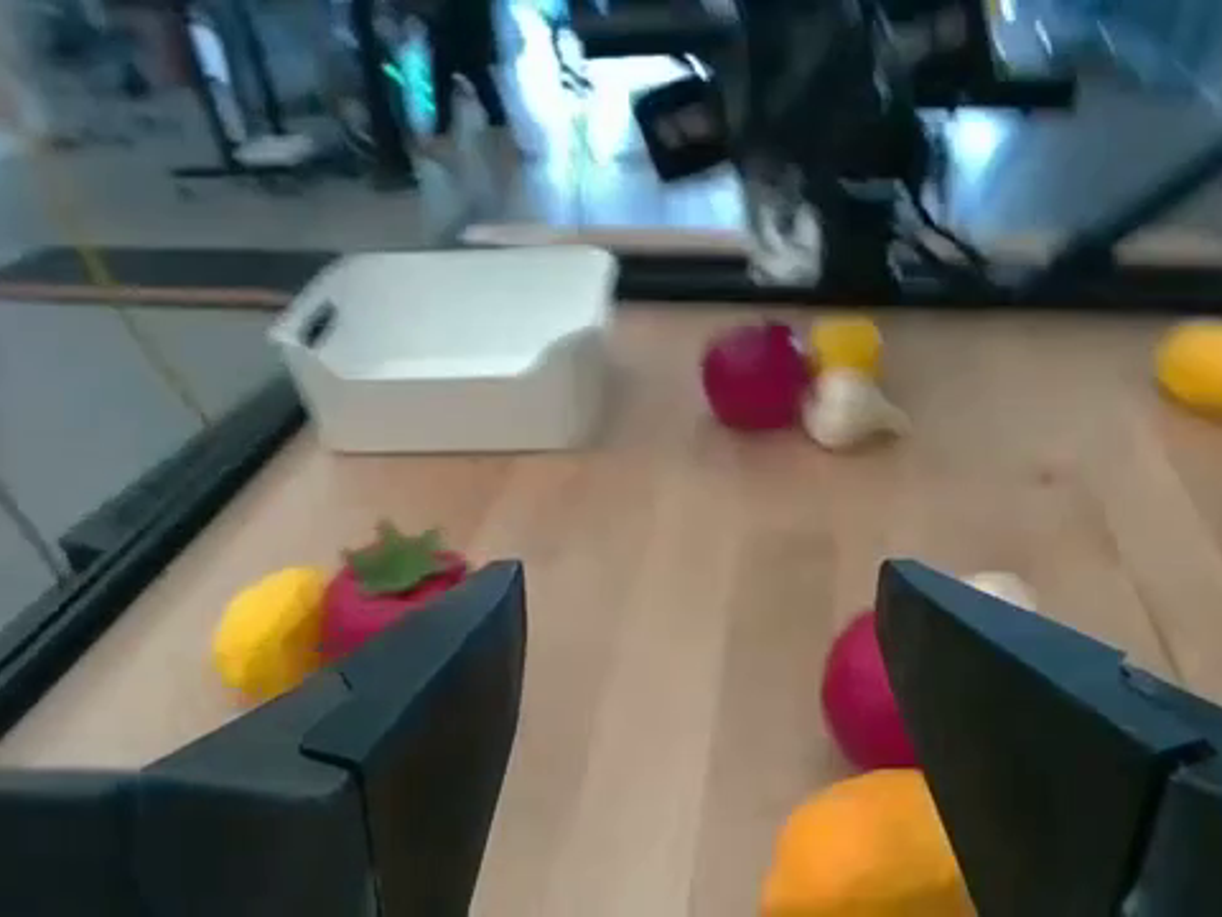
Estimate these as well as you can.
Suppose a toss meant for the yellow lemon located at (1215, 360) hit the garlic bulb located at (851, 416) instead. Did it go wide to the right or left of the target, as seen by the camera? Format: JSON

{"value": "left"}

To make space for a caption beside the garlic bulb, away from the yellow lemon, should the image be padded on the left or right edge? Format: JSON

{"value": "left"}

